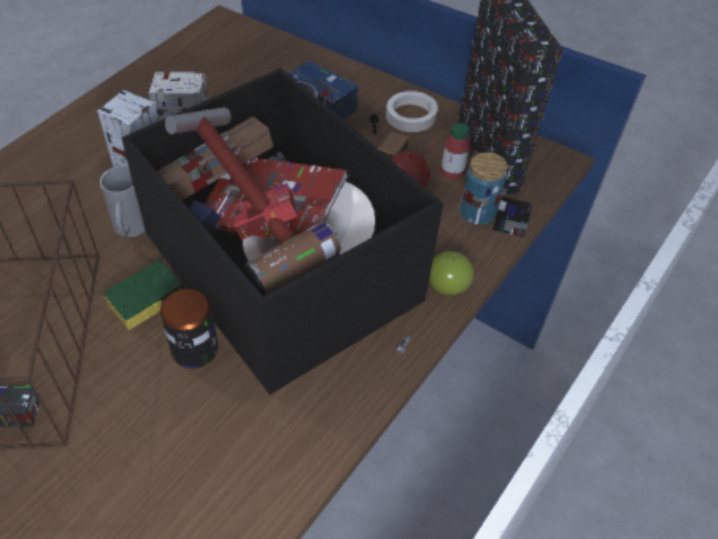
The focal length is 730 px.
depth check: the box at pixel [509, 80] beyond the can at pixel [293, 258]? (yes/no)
Yes
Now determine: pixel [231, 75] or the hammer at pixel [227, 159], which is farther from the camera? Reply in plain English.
That would be pixel [231, 75].
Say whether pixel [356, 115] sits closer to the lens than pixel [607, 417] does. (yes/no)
Yes
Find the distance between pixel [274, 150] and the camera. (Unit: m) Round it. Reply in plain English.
Approximately 1.3 meters.
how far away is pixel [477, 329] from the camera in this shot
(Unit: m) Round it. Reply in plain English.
Somewhere near 2.1 meters.
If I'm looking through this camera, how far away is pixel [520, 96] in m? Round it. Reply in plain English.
Pixel [520, 96] sits about 1.2 meters away.
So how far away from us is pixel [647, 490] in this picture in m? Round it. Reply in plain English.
Around 1.8 meters.
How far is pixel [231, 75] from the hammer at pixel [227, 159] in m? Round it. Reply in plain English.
That's roughly 0.6 meters.
